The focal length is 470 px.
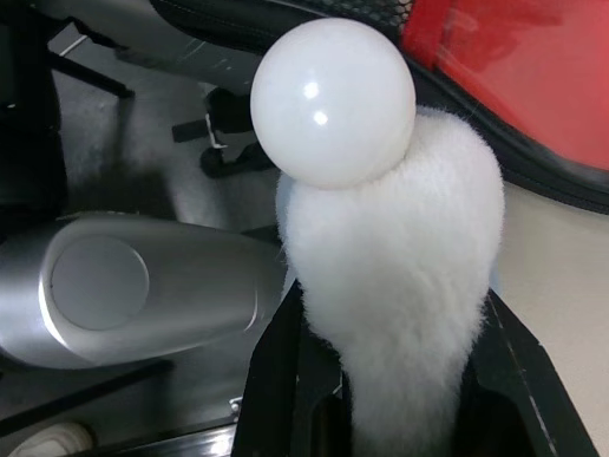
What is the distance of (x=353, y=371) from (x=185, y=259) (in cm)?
26.6

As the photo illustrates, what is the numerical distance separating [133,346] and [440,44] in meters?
0.236

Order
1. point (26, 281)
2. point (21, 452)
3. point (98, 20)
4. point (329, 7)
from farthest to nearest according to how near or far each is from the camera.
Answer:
1. point (21, 452)
2. point (98, 20)
3. point (26, 281)
4. point (329, 7)

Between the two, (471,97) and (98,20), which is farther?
(98,20)

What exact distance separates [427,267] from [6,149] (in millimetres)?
249

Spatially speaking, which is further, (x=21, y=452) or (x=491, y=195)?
(x=21, y=452)

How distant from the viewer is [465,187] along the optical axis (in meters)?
0.064

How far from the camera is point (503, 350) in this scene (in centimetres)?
6.5

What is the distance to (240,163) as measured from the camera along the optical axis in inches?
33.40

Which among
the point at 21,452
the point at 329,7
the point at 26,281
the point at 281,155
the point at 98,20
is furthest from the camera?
the point at 21,452

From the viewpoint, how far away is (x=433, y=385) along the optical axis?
64mm

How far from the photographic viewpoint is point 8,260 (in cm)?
24.5

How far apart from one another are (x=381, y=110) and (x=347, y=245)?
0.72 inches

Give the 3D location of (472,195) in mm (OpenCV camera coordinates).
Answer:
(23, -5, 64)

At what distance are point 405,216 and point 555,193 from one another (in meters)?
0.120

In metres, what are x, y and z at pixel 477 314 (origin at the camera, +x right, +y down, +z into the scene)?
(0.025, 0.012, 0.066)

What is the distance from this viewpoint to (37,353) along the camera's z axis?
9.67 inches

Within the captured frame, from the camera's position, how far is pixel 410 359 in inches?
2.49

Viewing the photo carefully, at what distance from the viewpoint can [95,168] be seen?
90.2cm

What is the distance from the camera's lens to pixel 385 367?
0.064m

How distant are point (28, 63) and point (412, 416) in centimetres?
27.1

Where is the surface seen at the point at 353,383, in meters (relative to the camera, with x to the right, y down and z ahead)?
(0.007, 0.021, 0.064)
